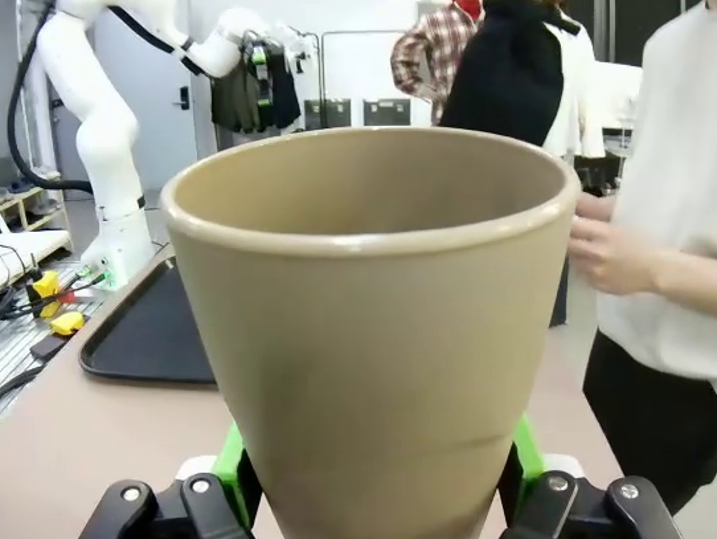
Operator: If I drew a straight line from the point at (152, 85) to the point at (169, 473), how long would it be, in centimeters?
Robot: around 445.6 centimeters
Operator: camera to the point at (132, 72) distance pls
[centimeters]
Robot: around 393.3 centimeters
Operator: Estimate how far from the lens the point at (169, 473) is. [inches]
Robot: around 13.2 inches
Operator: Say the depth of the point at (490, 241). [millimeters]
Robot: around 62 millimeters
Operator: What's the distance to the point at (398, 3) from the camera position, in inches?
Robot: around 150.9 inches
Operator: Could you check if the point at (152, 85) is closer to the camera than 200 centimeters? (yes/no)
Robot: no
